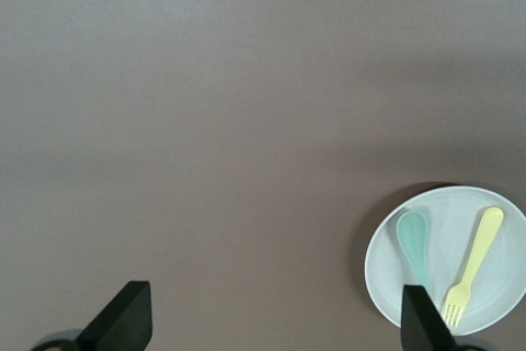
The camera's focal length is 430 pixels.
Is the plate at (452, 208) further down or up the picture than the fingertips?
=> up
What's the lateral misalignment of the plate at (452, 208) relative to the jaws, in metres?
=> 0.18 to the right
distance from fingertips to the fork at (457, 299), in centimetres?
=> 42
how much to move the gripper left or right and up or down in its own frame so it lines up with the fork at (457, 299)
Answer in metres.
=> 0.20 to the right; 0.15 down
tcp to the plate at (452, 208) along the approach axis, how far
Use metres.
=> 0.33
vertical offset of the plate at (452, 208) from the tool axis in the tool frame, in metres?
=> 0.04 down
